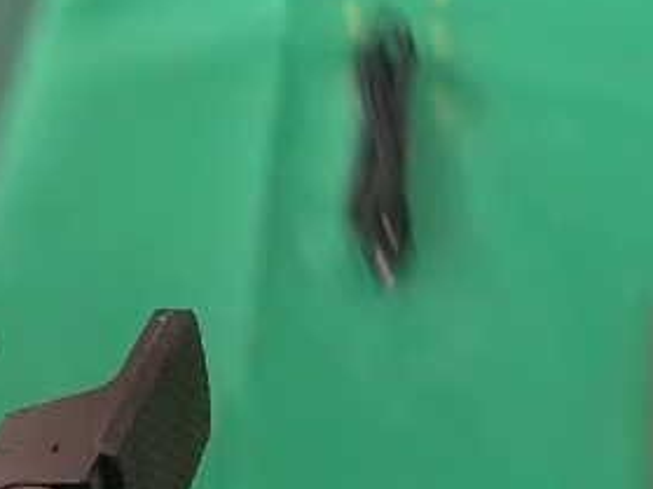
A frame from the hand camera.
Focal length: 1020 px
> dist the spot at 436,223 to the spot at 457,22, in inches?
7.0 inches
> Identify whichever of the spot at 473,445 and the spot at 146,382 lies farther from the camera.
the spot at 473,445
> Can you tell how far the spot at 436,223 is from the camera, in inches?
24.5 inches
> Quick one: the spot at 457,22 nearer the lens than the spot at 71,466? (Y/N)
N
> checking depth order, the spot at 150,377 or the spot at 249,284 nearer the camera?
the spot at 150,377
